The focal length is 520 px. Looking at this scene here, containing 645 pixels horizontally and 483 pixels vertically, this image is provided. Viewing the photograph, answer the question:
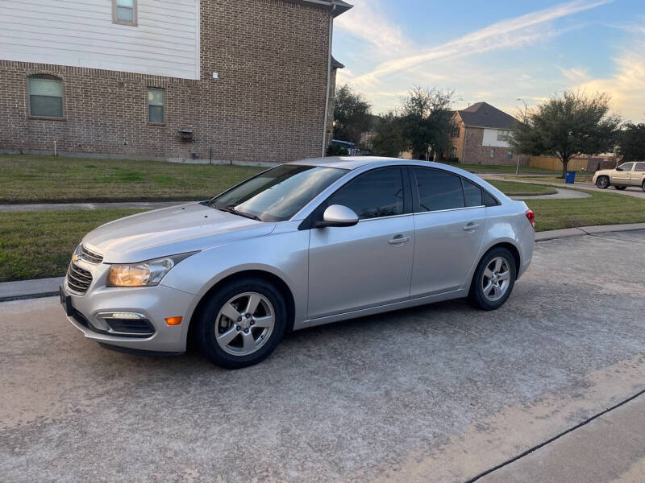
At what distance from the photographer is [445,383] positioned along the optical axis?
3773 mm

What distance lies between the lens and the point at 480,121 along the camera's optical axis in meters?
66.4

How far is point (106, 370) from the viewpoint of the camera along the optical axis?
12.3 ft

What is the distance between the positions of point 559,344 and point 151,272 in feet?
11.7

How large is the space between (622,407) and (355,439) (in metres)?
1.91

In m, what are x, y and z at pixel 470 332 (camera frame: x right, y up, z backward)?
(1.40, -0.86, -4.88)

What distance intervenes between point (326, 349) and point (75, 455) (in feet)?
6.84

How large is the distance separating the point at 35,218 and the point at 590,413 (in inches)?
313

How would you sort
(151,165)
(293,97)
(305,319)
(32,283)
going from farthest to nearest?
(293,97)
(151,165)
(32,283)
(305,319)

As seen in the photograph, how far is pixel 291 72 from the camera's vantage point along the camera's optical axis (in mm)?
22047

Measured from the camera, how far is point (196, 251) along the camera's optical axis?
12.0 feet

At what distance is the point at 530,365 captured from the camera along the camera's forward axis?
417 centimetres

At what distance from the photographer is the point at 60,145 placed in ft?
63.1

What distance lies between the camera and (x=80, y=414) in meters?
3.17

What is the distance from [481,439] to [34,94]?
67.2 ft

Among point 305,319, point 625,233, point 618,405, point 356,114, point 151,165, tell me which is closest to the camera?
point 618,405

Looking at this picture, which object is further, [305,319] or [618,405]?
[305,319]

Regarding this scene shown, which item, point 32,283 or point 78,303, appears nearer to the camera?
point 78,303

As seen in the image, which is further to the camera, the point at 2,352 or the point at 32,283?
the point at 32,283

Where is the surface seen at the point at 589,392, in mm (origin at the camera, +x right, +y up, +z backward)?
(1920, -1086, -3713)

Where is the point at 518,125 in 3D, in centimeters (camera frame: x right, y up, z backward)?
(1543, 913, -4078)

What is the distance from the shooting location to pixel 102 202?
10.4m

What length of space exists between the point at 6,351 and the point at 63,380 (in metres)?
0.80
